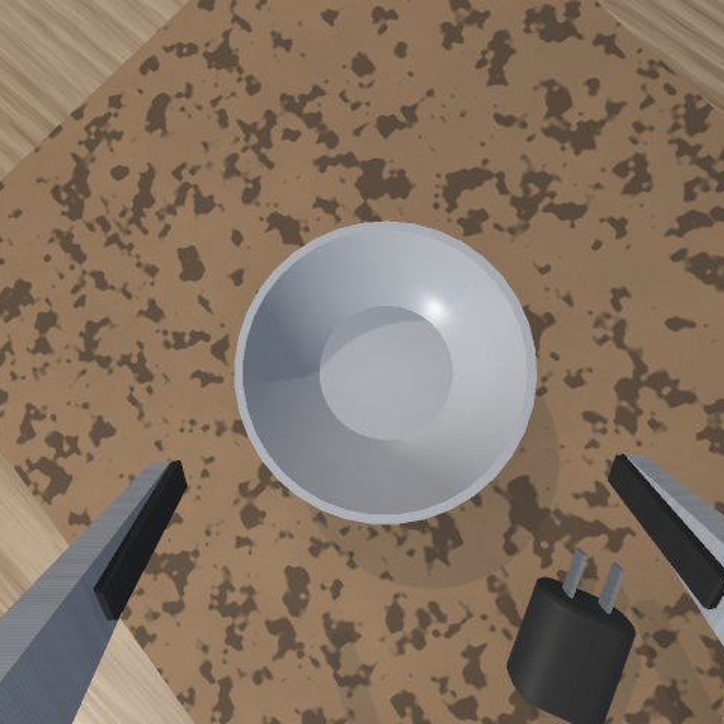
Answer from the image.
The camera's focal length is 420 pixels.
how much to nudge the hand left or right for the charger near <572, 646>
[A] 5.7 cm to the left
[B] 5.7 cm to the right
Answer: B
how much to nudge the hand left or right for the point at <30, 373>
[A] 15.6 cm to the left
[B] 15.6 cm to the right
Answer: A
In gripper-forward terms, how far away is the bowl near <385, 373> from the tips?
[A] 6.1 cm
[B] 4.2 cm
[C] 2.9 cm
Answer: A
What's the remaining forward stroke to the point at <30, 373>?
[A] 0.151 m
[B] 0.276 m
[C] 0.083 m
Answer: C
